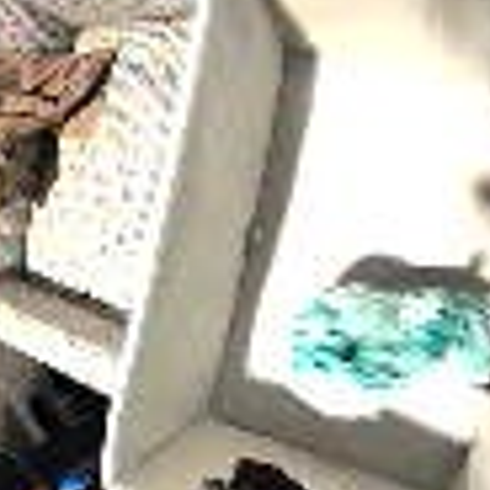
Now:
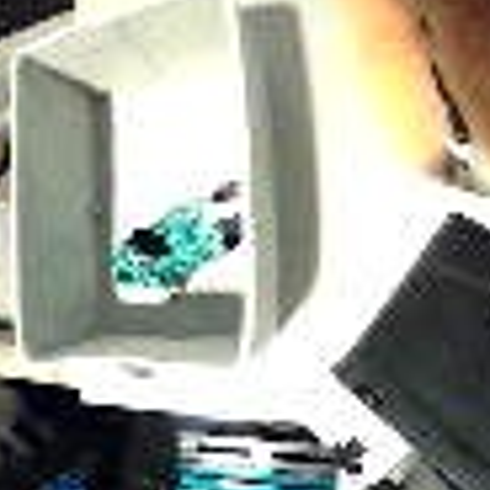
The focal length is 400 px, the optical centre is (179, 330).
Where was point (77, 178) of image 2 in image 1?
[245, 175]
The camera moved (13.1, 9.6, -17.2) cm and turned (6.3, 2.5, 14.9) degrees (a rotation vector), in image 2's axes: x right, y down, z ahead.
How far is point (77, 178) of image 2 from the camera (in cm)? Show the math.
Same point in image 1: (245, 175)
Lens distortion: too large to triangulate
Depth by eye ≈ 45.3 cm
